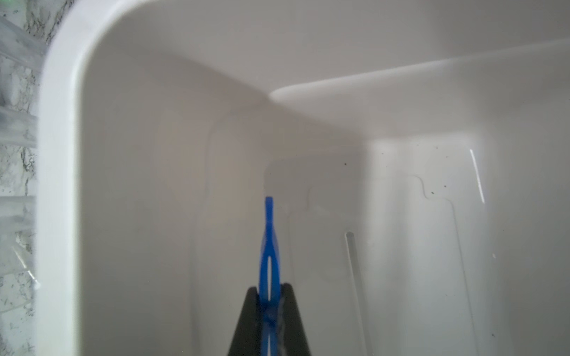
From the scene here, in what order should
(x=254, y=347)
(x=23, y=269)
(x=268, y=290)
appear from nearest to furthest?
(x=254, y=347) < (x=268, y=290) < (x=23, y=269)

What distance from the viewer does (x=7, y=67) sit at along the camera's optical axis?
0.221 m

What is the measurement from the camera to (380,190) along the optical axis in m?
0.221

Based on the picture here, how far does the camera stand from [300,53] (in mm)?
79

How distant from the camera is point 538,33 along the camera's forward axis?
0.089 m

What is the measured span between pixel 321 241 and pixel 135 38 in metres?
0.196

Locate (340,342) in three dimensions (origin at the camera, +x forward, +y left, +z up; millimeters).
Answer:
(214, -46, -132)

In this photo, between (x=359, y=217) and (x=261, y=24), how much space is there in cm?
18.6

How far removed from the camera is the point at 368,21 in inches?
2.81

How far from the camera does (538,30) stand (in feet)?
0.287

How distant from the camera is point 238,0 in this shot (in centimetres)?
5.9

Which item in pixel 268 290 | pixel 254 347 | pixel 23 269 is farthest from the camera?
pixel 23 269

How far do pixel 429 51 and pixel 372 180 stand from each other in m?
0.143

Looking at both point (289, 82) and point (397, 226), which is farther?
point (397, 226)

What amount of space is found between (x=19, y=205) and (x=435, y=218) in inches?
15.52

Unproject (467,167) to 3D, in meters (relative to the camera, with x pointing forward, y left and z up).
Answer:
(0.217, -0.154, 0.009)

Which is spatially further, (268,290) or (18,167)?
(18,167)

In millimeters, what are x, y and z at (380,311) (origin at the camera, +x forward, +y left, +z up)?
(216, -80, -106)

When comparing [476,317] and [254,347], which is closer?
[254,347]

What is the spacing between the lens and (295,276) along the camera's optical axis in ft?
0.711

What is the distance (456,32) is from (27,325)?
36.9 cm

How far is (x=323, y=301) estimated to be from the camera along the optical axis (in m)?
0.216

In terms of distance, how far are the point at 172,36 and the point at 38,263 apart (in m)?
0.062
